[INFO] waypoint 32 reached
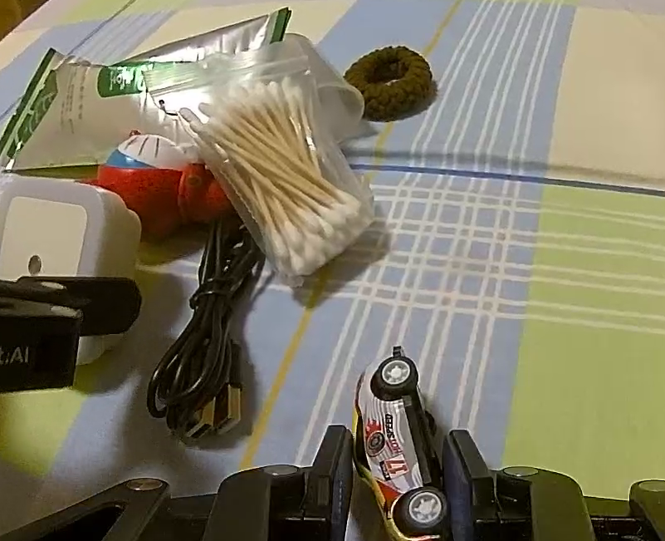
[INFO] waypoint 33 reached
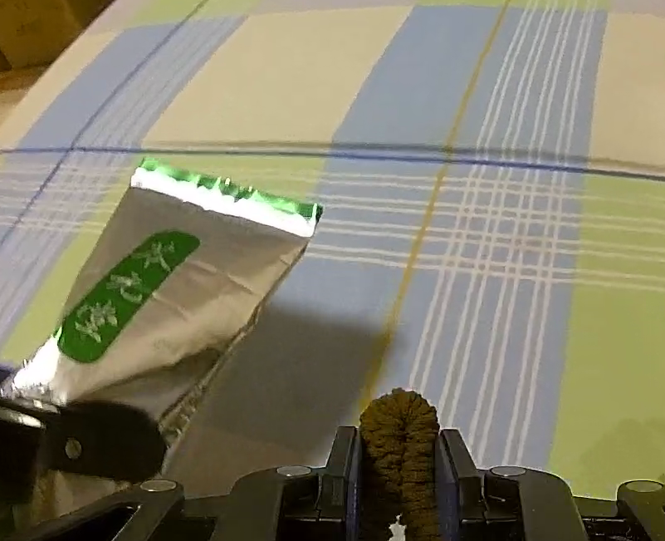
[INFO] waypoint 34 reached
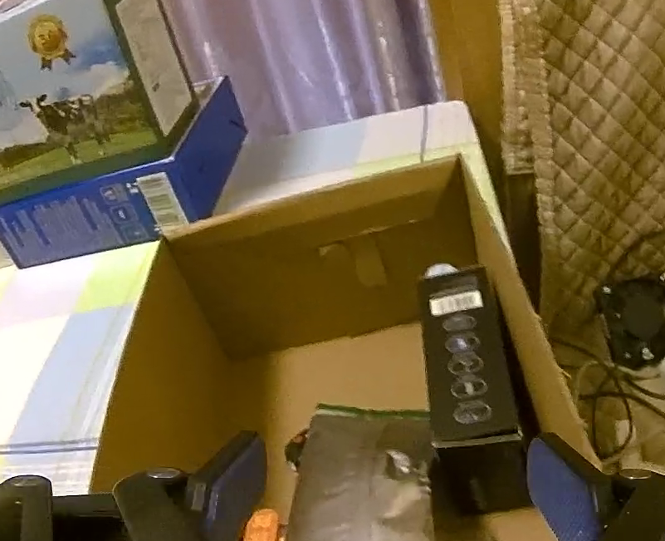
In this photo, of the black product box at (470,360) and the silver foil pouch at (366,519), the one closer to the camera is the silver foil pouch.
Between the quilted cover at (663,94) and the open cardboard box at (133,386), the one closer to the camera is the open cardboard box.
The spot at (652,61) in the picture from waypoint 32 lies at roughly 295 mm from the camera.
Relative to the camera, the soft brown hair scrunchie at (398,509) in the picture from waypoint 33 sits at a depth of 126 mm.
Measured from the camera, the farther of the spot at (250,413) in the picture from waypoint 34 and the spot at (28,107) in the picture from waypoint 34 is the spot at (28,107) in the picture from waypoint 34.
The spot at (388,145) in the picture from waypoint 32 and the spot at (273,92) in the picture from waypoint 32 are 64 mm apart.
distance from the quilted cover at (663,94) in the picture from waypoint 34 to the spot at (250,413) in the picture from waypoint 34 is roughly 576 mm
